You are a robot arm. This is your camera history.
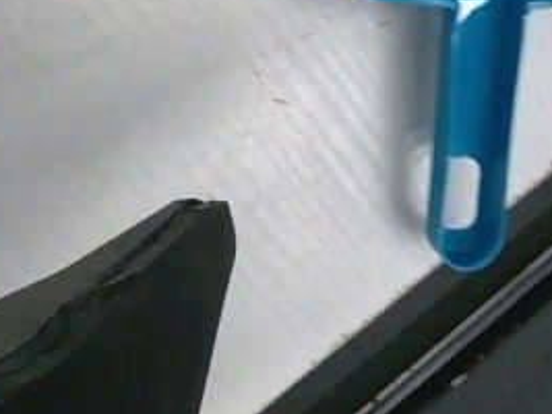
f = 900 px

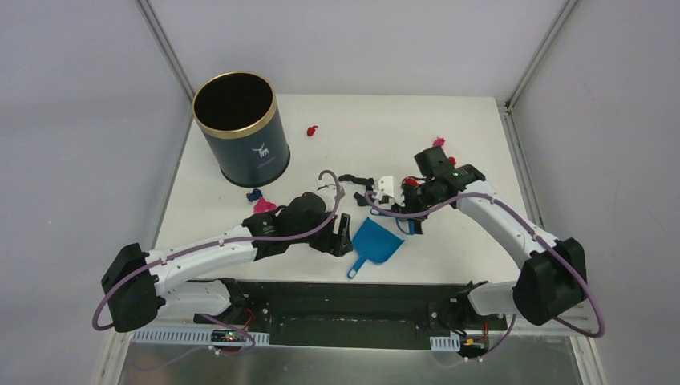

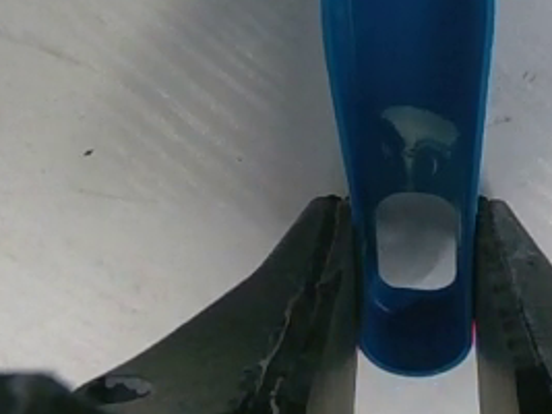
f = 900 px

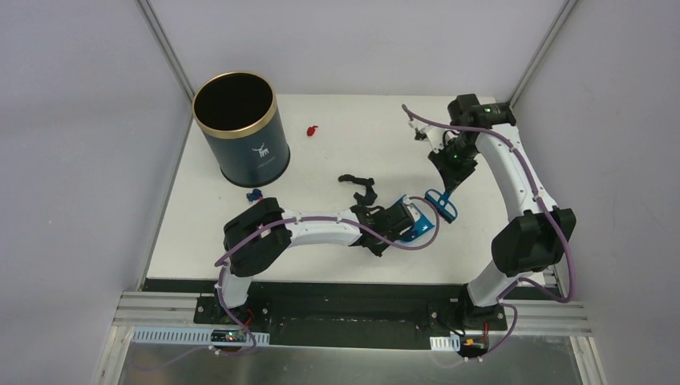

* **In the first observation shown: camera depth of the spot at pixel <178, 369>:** 13.1 cm
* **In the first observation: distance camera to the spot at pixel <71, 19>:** 22.5 cm
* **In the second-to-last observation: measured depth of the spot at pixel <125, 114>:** 15.6 cm
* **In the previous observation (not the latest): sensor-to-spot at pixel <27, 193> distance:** 16.9 cm
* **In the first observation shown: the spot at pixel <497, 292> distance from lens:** 28.6 cm
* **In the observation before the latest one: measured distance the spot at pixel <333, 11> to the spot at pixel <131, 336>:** 9.1 cm
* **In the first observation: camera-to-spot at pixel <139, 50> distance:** 23.1 cm
